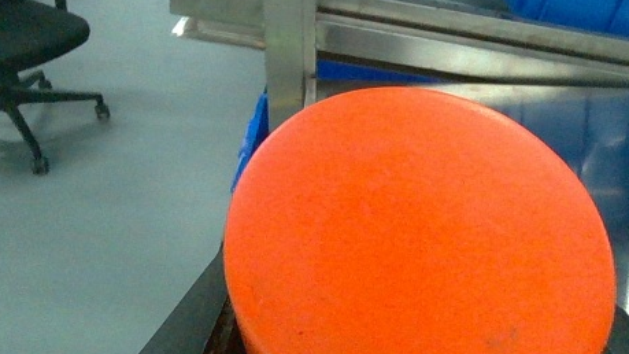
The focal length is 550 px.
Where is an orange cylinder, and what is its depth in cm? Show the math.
Pixel: (421, 262)
Opposite edges: (226, 268), (613, 268)
Apparent size = 613 − 226 = 387 px
True size ≈ 4.6 cm
Distance from the camera = focal length × true size ÷ apparent size = 550 × 4.6 ÷ 387 = 6.5 cm
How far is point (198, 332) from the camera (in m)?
0.07
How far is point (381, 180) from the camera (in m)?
0.07
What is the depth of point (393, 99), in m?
0.07
